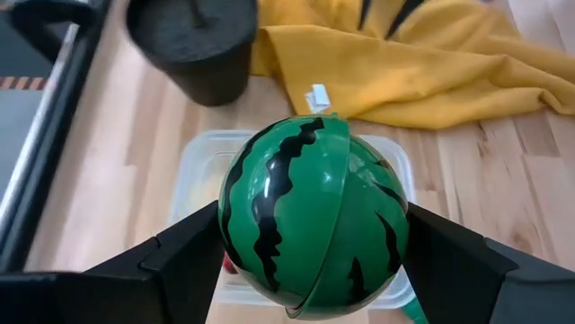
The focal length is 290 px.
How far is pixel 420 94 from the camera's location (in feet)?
1.03

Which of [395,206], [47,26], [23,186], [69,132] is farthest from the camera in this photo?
[47,26]

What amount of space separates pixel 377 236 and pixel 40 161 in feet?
1.14

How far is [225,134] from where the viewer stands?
0.23 m

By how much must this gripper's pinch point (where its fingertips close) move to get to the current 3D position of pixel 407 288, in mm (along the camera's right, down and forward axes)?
(68, 63, 82)

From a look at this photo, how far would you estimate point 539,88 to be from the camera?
12.40 inches

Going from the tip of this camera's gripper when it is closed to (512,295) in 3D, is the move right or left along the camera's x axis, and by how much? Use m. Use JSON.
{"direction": "right", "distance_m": 0.034}

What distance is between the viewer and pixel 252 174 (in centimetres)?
7.9

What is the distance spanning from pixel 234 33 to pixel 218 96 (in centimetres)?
7.2

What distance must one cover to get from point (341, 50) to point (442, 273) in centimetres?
29.4

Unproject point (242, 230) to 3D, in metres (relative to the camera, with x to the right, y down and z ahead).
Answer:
(-0.013, 0.018, 0.079)

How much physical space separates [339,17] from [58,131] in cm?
34.5

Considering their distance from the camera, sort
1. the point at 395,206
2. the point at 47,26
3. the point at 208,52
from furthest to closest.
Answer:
the point at 47,26
the point at 208,52
the point at 395,206

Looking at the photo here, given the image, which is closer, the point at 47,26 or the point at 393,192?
the point at 393,192

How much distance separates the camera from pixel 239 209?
79 millimetres

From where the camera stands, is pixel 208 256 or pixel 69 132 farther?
pixel 69 132

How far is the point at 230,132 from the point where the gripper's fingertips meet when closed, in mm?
140

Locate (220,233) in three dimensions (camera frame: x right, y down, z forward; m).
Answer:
(-0.022, 0.022, 0.092)

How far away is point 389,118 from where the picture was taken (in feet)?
1.03

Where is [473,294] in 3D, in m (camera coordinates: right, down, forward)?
(0.043, 0.030, 0.067)

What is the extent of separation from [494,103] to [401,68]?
10.6 cm

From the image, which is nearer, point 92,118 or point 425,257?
point 425,257

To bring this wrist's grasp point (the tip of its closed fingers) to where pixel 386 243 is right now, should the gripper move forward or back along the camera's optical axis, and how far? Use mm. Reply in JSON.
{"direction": "back", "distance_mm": 31}

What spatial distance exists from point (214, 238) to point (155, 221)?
8.88 inches

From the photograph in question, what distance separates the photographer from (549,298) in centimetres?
5.0

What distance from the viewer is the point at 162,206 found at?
0.947ft

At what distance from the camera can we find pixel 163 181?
0.30 m
